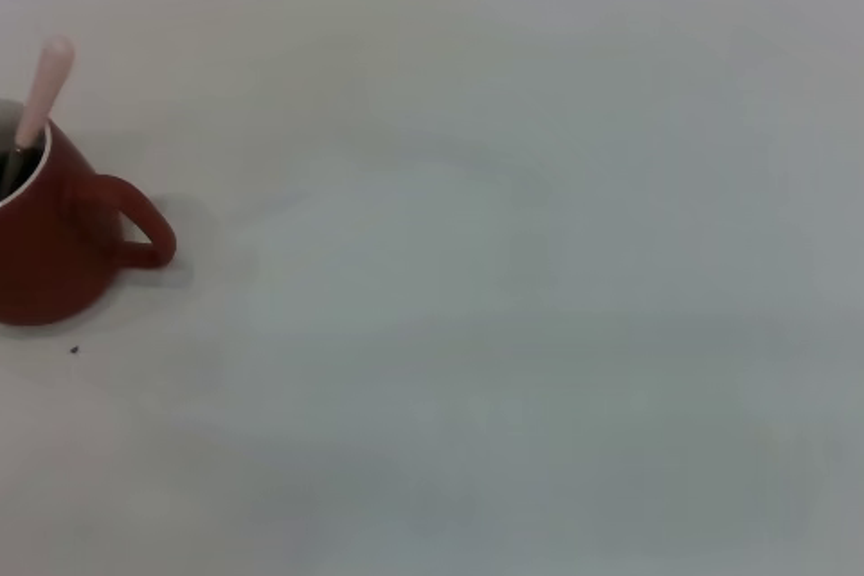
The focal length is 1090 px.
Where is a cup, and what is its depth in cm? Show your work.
Position in the image: (17, 251)
Endpoints: (56, 126), (56, 321)
Size in the image = 321 - 126 = 195 px
True size: about 10.1 cm
Distance = focal length * true size / size in the image = 1090 * 10.1 / 195 = 56.5 cm
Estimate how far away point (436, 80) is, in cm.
65.3
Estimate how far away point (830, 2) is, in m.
0.669
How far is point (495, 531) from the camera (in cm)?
50.8
